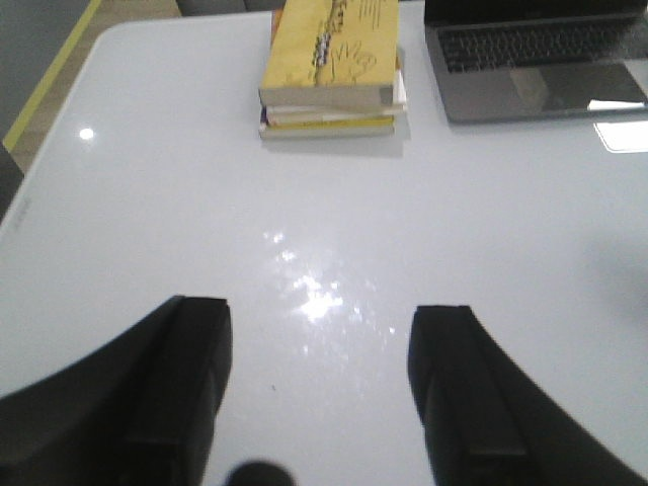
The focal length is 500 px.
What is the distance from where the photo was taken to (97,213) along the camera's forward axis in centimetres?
51.4

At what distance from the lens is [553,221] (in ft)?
1.531

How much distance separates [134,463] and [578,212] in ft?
1.572

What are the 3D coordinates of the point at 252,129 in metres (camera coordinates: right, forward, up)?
(-0.085, 0.584, 0.107)

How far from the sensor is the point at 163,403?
82mm

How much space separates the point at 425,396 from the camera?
0.096m

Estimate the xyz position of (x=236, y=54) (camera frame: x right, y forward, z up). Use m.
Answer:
(-0.122, 0.689, 0.230)

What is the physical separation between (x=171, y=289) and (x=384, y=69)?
30.8 centimetres

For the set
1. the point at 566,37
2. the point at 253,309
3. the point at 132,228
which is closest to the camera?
the point at 253,309

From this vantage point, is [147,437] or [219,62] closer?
[147,437]

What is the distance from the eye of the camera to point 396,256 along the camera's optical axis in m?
0.454

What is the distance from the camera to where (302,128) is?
55.7 cm

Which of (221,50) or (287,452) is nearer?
(287,452)

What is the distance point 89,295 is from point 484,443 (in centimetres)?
44.5

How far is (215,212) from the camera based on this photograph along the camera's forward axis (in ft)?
1.655

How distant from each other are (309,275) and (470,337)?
35.1 centimetres

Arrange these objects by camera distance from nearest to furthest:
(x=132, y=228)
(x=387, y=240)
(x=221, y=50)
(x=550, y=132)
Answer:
1. (x=387, y=240)
2. (x=132, y=228)
3. (x=550, y=132)
4. (x=221, y=50)

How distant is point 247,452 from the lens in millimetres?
355

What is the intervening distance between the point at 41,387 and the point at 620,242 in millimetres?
482

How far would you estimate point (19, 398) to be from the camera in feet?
0.234

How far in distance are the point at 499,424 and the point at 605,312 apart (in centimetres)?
38.6

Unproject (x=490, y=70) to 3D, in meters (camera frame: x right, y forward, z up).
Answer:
(0.201, 0.608, 0.183)

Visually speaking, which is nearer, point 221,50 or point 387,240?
point 387,240
